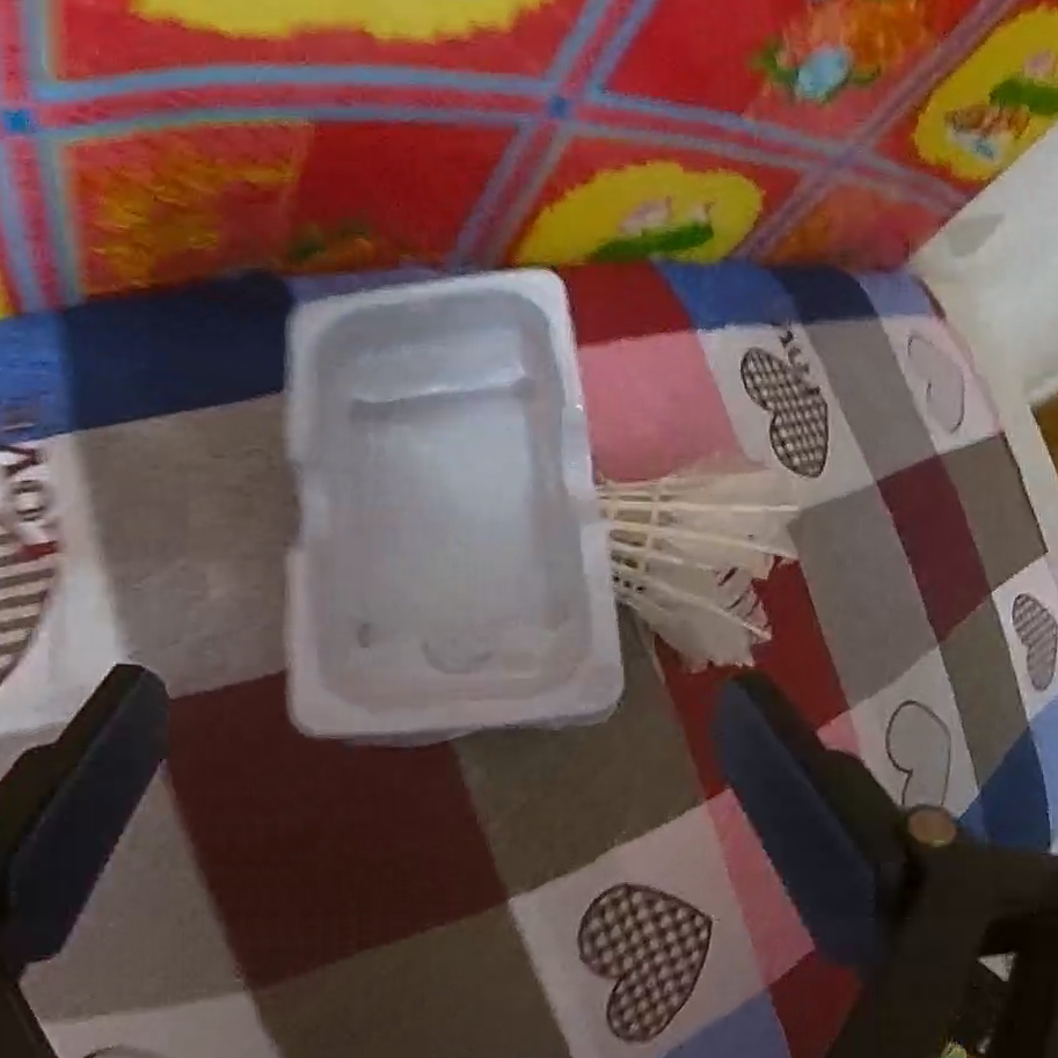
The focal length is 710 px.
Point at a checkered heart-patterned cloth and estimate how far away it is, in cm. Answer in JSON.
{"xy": [526, 957], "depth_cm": 16.1}
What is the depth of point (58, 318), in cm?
19.0
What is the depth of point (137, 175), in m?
0.162
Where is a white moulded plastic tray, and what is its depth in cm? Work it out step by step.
Location: (450, 596)
Edge pixels: (301, 524), (594, 492)
Size in the image = √((594 - 301)² + (524 - 492)²) = 295 px
Real size ≈ 7.0 cm
Distance = focal length · real size / size in the image = 710 · 7.0 / 295 = 16.8 cm
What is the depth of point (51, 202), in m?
0.158
